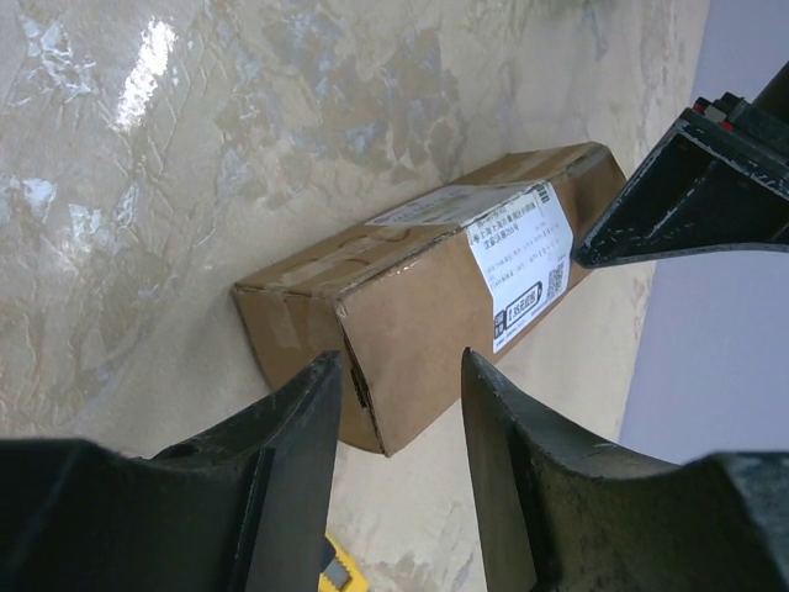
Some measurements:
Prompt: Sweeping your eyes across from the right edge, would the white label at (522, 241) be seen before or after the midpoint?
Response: Before

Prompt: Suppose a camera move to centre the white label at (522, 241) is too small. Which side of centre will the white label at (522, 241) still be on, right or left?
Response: Right

